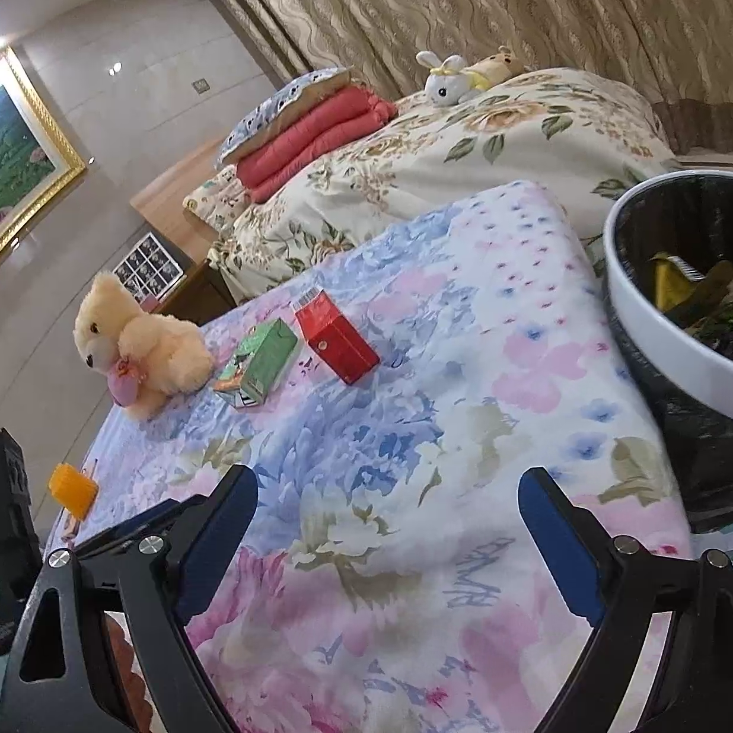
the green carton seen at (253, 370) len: 9 cm
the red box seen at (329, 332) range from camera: 24 cm
